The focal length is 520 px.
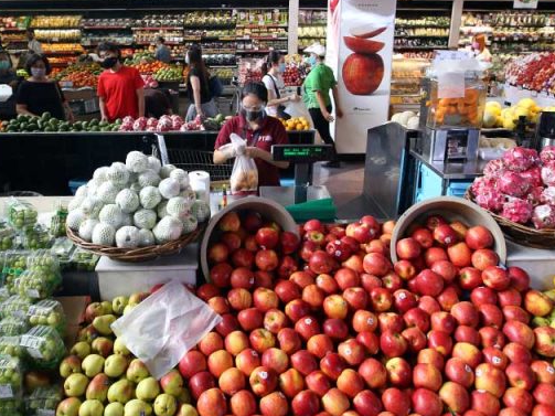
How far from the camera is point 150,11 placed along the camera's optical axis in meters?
12.9

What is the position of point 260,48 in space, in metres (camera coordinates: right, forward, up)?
(-0.40, 12.56, 3.88)

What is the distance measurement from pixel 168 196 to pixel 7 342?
0.76 metres

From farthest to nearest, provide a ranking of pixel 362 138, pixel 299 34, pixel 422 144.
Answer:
pixel 299 34, pixel 362 138, pixel 422 144

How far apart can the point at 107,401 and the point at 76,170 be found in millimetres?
4068

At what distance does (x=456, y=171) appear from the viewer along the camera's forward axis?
12.2 feet

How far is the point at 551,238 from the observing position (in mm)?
2173

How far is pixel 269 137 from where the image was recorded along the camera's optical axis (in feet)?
11.8

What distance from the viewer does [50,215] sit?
2.87 metres

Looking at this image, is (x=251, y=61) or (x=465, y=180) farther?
(x=251, y=61)

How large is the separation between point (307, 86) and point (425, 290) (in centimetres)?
543

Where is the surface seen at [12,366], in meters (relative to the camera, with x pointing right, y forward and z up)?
(-0.88, 1.73, -0.53)

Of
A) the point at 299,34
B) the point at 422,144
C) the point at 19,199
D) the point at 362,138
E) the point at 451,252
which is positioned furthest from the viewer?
the point at 299,34

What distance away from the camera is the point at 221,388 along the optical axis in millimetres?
1746

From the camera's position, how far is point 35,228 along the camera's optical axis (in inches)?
99.0

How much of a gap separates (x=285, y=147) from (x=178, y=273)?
2.38 ft

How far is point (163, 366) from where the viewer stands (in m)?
1.83

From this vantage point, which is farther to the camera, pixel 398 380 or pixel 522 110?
pixel 522 110

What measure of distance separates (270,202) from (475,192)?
3.43 ft

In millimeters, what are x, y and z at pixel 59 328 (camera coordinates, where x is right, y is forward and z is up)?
(-823, 1973, -453)

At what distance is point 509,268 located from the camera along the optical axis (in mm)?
2122

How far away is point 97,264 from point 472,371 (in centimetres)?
150

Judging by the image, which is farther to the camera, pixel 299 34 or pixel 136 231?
pixel 299 34
